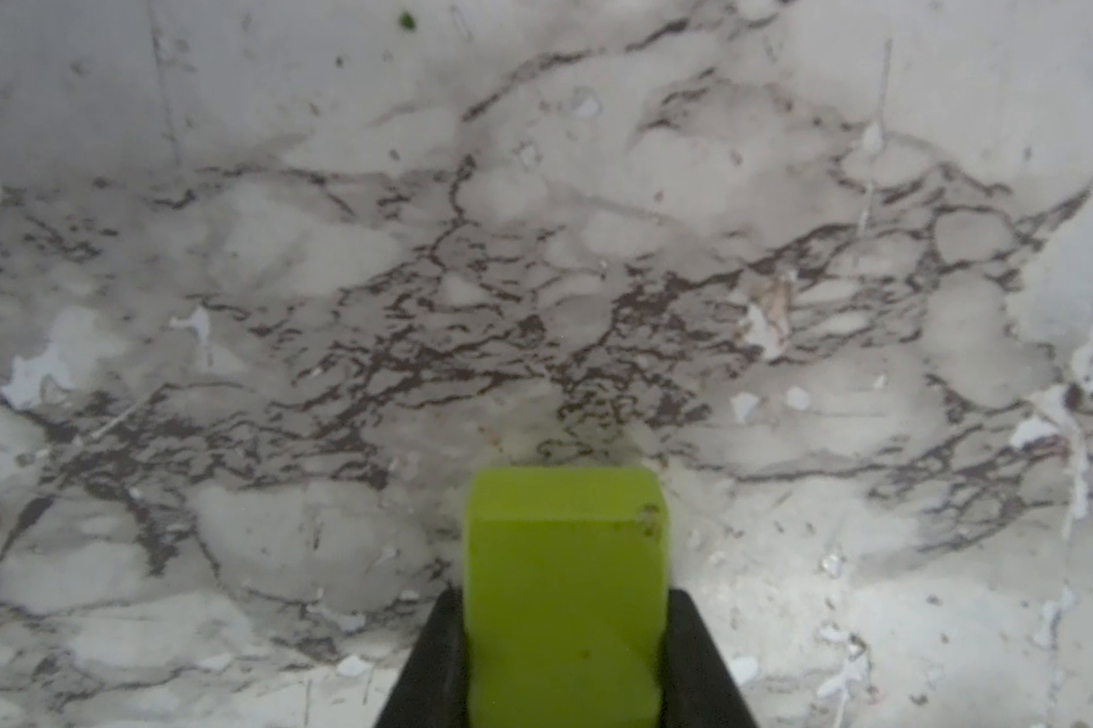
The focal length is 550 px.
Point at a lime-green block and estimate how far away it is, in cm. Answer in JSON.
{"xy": [568, 546], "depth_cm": 7.8}
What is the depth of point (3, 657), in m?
0.10
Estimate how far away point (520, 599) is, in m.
0.08
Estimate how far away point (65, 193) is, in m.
0.09
